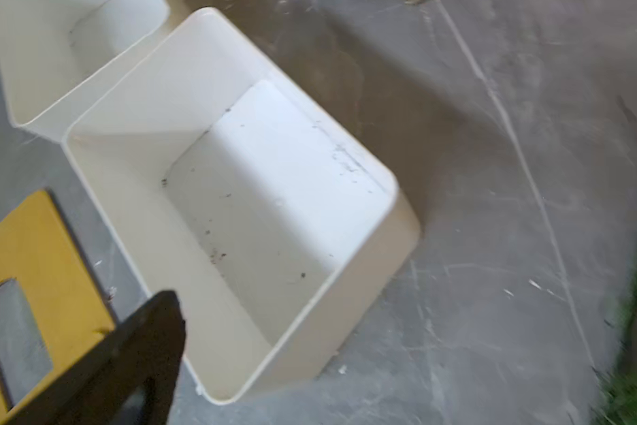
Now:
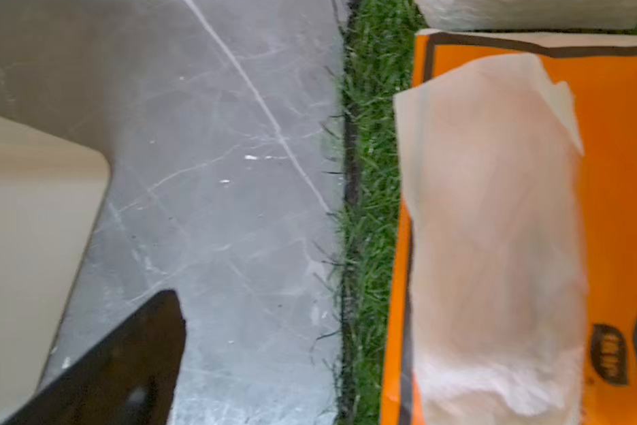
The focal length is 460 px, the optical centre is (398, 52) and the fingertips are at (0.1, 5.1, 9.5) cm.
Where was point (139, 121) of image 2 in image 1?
[450, 209]
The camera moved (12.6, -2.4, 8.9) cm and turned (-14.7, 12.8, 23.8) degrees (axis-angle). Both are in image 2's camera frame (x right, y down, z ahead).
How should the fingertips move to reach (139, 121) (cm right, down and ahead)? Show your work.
Same point in image 1: (450, 209)
Lens distortion: small
Corrected for the turn = (450, 209) rotated by (14.7, -12.8, -23.8) degrees = (381, 76)
Disparity in x = 381 - 139 = 242 px
Pixels from centre = 381 - 398 = -17 px
Depth = (focal length * move right - pixels from centre * move ahead) / disparity = (460 * 12.6 - (-17) * 8.9) / 242 = (5796 - (-151.3)) / 242 = 5947.3 / 242 = 24.6 cm
Right of the camera: about -14.0 cm
Down from the camera: about 3.4 cm
Offset = (right, down, depth) - fingertips = (-14.0, 3.4, 24.6) - (0.1, 5.1, 9.5) = (-14.1, -1.7, 15.1) cm
Between the fingers? no
